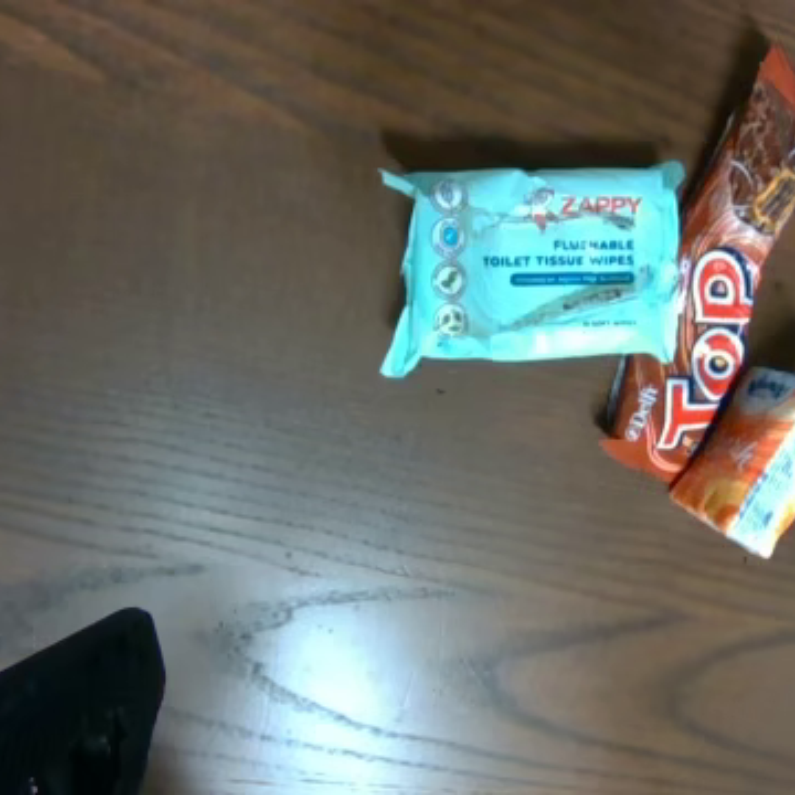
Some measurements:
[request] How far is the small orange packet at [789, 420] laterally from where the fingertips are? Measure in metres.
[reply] right: 0.116 metres
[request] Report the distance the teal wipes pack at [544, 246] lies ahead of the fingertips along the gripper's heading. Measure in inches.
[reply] 7.9 inches
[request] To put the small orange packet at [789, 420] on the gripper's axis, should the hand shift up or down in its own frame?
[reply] down
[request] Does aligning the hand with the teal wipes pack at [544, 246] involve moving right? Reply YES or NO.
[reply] YES
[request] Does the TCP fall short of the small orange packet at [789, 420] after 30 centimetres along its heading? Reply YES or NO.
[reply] NO
